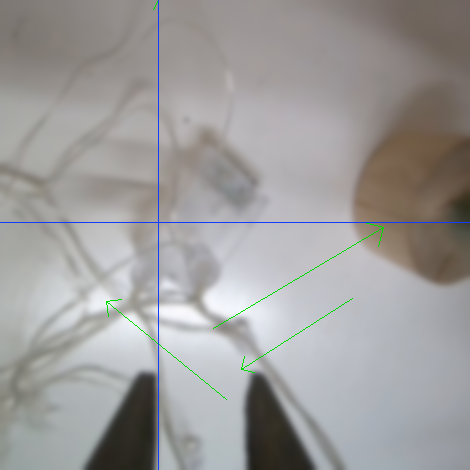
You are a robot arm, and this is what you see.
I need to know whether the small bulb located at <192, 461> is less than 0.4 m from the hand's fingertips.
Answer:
yes
